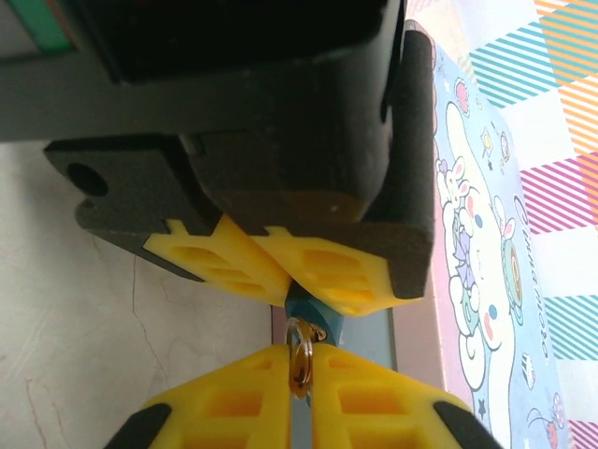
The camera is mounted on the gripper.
(1) Checking: how far is the key at (297, 375) from my camera right now?
1) 11.7 inches
2) 21.9 inches
3) 3.3 inches
4) 6.2 inches
Solution: 3
(2) Going by depth from the camera, is pixel (590, 278) the nearer one relative to the padlock at (310, 317)?
1) Yes
2) No
Solution: 2
(3) Let me know whether pixel (29, 143) is farther from the camera than 1.7 inches.
1) No
2) Yes
Solution: 2
(4) What's the camera depth reading for pixel (474, 50)?
1) 34.3 inches
2) 19.4 inches
Solution: 2
